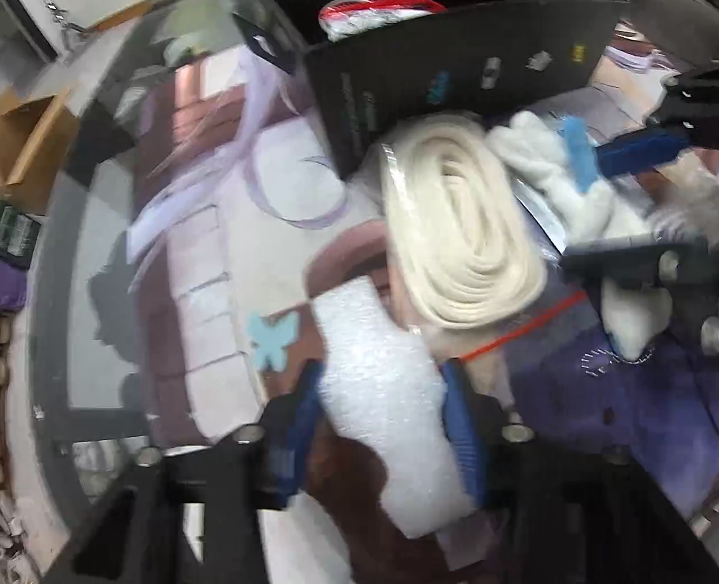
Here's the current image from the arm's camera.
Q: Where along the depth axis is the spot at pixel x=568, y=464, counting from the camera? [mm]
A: ~64 millimeters
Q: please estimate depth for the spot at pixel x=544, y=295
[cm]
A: ~12.6 centimeters
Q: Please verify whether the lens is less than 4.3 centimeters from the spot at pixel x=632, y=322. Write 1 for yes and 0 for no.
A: 0
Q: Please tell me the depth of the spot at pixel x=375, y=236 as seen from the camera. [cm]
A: ~14.3 centimeters
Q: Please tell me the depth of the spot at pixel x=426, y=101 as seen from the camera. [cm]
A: ~11.7 centimeters
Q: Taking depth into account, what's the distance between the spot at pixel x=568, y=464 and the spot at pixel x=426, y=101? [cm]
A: ~12.9 centimeters
